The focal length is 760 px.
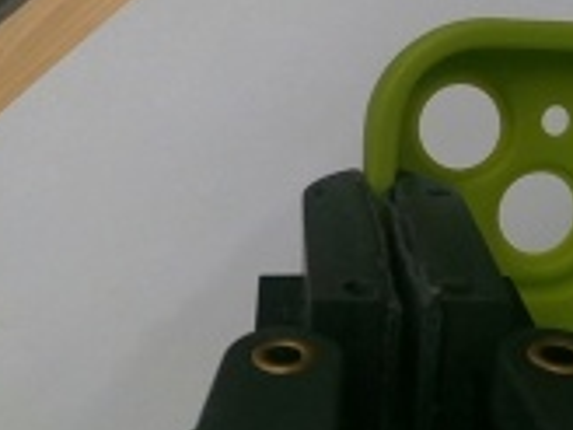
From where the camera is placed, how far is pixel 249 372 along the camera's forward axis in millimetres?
70

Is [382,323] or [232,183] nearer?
[382,323]

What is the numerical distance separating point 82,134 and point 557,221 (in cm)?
20.8

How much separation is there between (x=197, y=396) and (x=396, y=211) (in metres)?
0.179

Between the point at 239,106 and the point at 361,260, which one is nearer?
the point at 361,260

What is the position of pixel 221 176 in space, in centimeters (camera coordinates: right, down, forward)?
(-2.6, -1.6, 30.4)

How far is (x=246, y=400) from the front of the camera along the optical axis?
6.6 cm

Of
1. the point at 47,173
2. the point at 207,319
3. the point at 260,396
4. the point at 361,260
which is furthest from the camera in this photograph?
the point at 47,173

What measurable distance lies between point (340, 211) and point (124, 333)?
20.1 centimetres

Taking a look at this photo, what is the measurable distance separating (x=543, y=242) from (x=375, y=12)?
0.131 meters

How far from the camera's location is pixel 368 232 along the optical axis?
9.2cm

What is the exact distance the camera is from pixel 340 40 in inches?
12.59

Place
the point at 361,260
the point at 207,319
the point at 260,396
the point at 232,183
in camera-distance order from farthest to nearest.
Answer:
the point at 232,183
the point at 207,319
the point at 361,260
the point at 260,396

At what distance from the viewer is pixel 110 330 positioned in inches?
11.20

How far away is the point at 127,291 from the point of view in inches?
11.45

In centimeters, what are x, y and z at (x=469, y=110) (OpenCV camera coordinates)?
(6.8, -3.9, 28.0)

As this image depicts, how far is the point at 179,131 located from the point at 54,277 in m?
0.079

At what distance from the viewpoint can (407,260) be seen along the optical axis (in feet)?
0.285

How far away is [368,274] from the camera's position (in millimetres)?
83

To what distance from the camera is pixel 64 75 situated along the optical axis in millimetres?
367

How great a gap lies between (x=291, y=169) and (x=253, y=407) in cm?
23.2

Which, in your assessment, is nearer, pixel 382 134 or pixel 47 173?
pixel 382 134

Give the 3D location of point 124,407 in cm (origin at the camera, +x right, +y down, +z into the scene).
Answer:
(-5.6, 6.7, 26.6)
